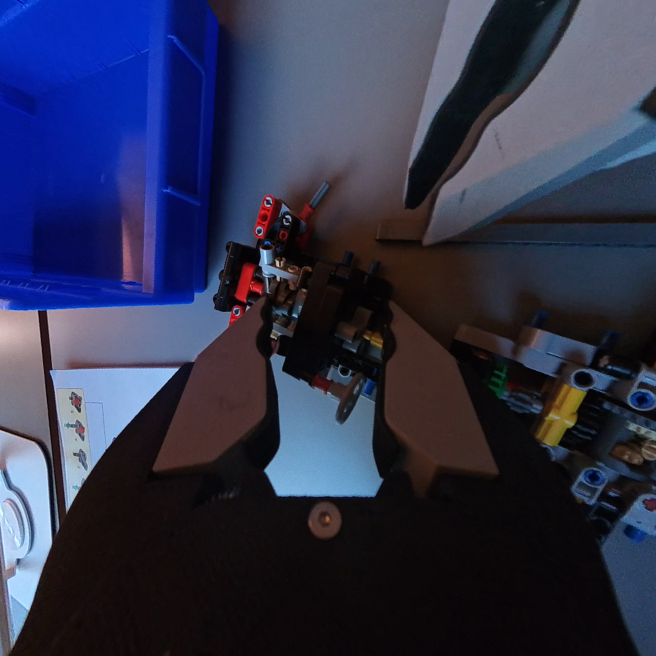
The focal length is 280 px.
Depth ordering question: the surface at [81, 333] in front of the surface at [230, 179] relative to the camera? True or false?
False.

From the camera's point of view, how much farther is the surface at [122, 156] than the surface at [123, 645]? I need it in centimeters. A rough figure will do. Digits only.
20

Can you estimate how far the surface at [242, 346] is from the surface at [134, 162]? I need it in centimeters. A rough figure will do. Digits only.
24

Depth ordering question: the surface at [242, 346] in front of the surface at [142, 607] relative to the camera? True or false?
False.

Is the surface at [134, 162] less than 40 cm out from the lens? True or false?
True.

